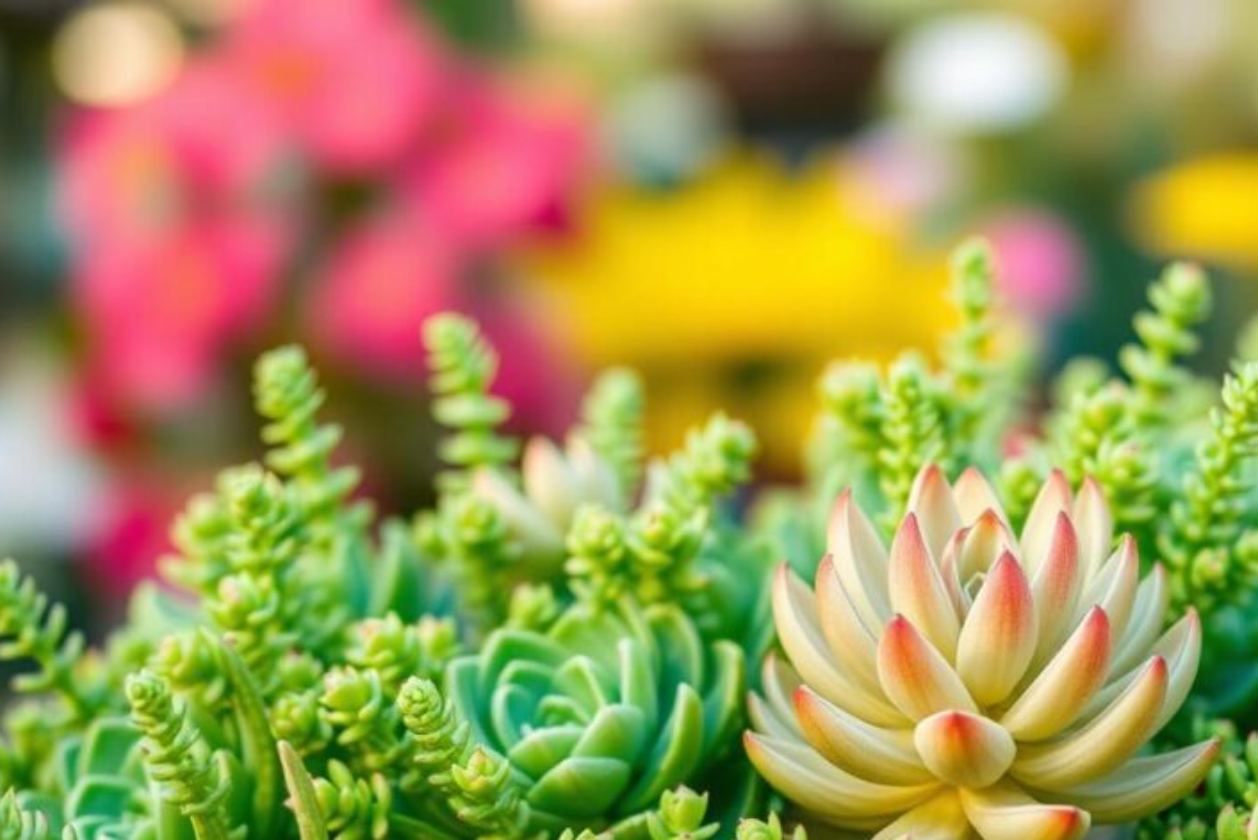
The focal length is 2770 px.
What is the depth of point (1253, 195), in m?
0.996
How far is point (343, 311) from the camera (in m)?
0.897
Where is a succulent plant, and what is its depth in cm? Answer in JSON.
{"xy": [980, 689], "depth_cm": 43.7}
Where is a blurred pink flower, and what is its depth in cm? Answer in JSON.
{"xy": [175, 305], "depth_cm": 91.6}
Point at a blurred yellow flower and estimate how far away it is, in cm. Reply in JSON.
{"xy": [740, 293], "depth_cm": 109.2}
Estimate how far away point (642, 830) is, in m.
0.448
